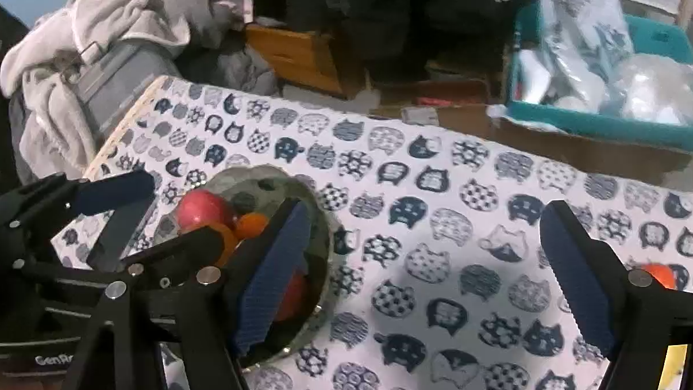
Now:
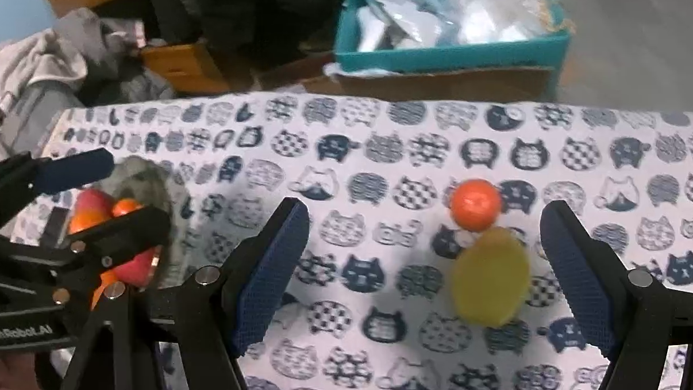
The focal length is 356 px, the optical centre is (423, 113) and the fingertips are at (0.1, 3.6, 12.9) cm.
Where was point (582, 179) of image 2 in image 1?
out of view
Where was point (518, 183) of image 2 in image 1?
[678, 267]
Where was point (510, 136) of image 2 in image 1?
[680, 223]
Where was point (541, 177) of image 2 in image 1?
out of view
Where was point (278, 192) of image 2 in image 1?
[467, 248]
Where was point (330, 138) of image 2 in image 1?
[523, 198]
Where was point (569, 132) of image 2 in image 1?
out of view
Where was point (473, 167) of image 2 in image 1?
[648, 248]
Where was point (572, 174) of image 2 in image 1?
out of view
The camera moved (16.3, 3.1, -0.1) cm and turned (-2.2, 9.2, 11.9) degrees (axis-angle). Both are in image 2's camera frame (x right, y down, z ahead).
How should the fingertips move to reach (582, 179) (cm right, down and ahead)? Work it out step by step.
Match in image 1: out of view, so can't triangulate
Depth: about 32.5 cm
Right of the camera: about 15.9 cm
Down from the camera: about 6.6 cm
From the fingertips = (right, down, depth) - fingertips = (15.9, 6.6, 32.5) - (0.1, 3.6, 12.9) = (15.8, 3.0, 19.6) cm
Would the fingertips close on that exact spot? no
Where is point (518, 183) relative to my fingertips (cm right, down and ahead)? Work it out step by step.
Match in image 1: (678, 267)
Lens distortion: too large to triangulate
Depth: about 33.5 cm
Right of the camera: about 9.3 cm
Down from the camera: about 6.9 cm
From the fingertips = (right, down, depth) - fingertips = (9.3, 6.9, 33.5) - (0.1, 3.6, 12.9) = (9.2, 3.3, 20.6) cm
Would the fingertips close on that exact spot? no
